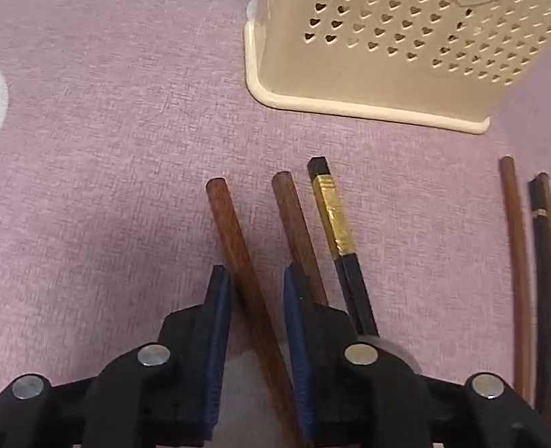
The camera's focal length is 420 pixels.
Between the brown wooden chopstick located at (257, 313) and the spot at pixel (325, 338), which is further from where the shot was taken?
brown wooden chopstick located at (257, 313)
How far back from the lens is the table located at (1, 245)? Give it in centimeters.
11.9
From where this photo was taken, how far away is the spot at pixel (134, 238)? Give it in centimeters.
13.3
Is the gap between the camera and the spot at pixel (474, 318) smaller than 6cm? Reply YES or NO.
NO
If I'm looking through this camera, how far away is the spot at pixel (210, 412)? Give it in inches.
2.8
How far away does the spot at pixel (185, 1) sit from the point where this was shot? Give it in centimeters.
19.4
